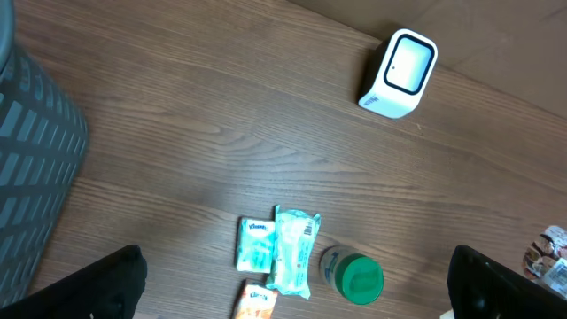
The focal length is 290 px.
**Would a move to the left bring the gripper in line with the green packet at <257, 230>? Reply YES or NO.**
YES

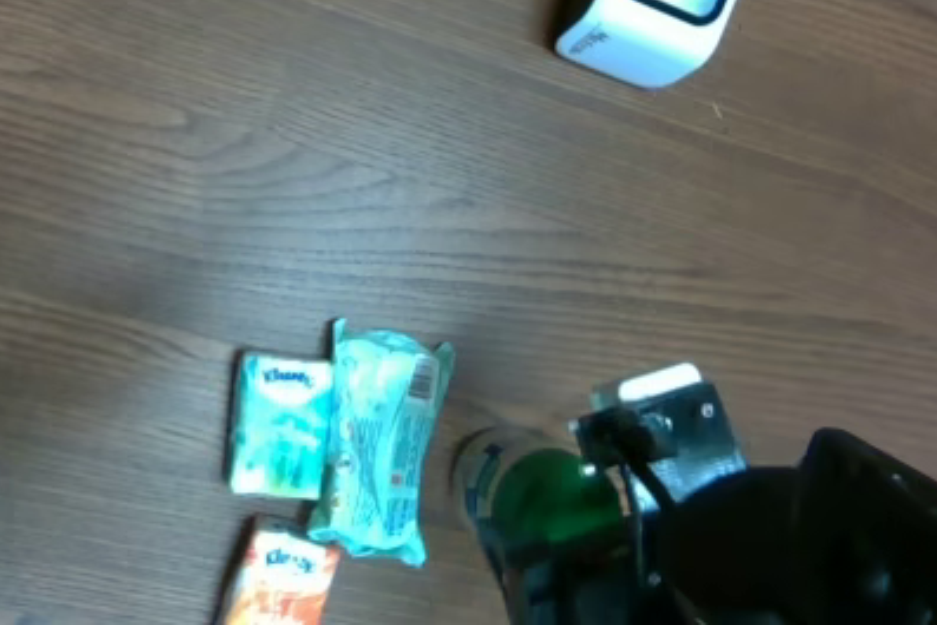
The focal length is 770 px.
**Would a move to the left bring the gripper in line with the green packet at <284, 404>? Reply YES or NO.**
YES

